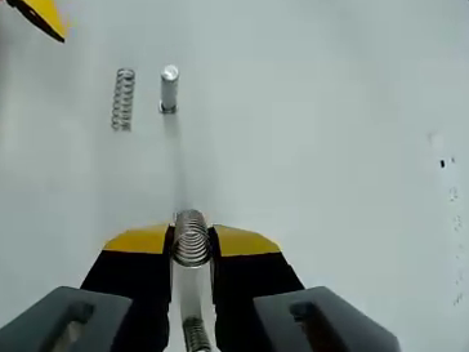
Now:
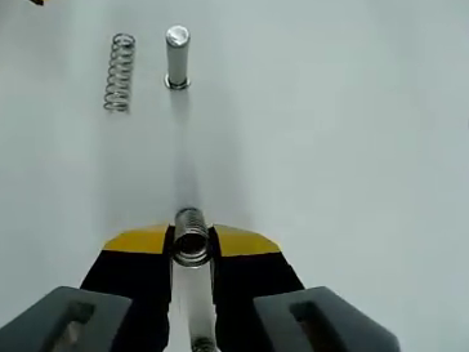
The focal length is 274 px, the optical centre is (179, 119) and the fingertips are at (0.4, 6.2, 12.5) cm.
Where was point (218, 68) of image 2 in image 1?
[203, 96]
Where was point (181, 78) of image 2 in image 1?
[172, 103]
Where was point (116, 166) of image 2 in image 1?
[118, 178]
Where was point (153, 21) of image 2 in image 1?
[150, 55]
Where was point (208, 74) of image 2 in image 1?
[198, 97]
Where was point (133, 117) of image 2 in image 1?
[134, 135]
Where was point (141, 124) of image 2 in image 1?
[139, 141]
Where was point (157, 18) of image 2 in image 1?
[153, 53]
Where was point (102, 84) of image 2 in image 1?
[108, 108]
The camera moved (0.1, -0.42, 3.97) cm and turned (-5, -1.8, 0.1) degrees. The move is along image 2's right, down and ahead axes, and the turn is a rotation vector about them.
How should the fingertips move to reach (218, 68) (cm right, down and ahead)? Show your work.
In image 1: (203, 96)
Lens distortion: small
Without the rotation = (203, 96) rotated by (5, 1.8, -0.1) degrees = (212, 72)
Parallax in x = 212 - 218 = -6 px, too small to triangulate
Depth by eye ≈ 19.2 cm
Right of the camera = (x - centre x) · depth / focal length = (218 - 179) · 19.2 / 274 = 2.7 cm
Down from the camera = (y - centre y) · depth / focal length = (68 - 119) · 19.2 / 274 = -3.6 cm
From the fingertips = (right, down, depth) - fingertips = (2.7, -3.6, 19.2) - (0.4, 6.2, 12.5) = (2.3, -9.8, 6.7) cm
If I closed now, would that point be between the fingertips? no
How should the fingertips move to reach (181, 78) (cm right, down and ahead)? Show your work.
In image 1: (172, 103)
Lens distortion: small
Without the rotation = (172, 103) rotated by (5, 1.8, -0.1) degrees = (181, 79)
Parallax in y = 79 - 78 = 1 px, too small to triangulate
Depth by eye ≈ 16.9 cm
Right of the camera = (x - centre x) · depth / focal length = (181 - 179) · 16.9 / 274 = 0.1 cm
Down from the camera = (y - centre y) · depth / focal length = (78 - 119) · 16.9 / 274 = -2.5 cm
From the fingertips = (right, down, depth) - fingertips = (0.1, -2.5, 16.9) - (0.4, 6.2, 12.5) = (-0.3, -8.7, 4.4) cm
If I closed now, would that point be between the fingertips? no
